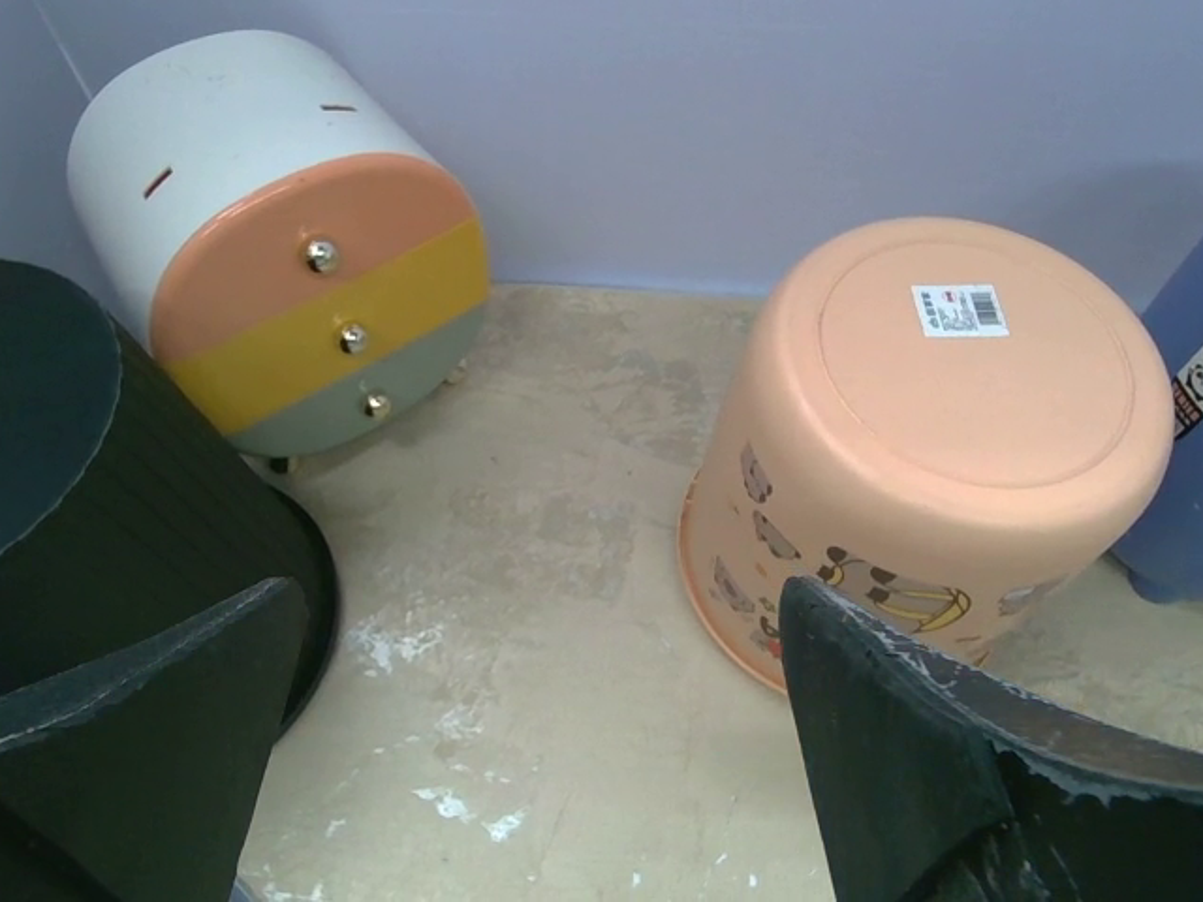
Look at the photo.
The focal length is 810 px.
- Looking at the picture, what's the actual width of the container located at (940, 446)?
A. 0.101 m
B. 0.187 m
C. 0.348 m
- B
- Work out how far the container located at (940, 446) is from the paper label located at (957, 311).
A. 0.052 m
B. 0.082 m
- B
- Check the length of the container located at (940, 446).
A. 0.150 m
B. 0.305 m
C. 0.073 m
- B
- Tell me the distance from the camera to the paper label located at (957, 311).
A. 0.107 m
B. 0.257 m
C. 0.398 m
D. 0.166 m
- C
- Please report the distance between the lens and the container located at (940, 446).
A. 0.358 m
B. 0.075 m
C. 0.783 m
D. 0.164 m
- A
